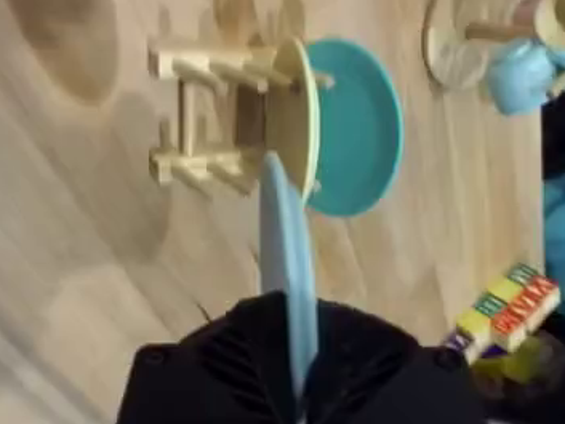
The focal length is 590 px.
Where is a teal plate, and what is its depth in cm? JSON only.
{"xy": [362, 114], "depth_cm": 36.5}
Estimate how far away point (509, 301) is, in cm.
71.3
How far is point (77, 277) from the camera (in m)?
0.403
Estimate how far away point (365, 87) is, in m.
0.357
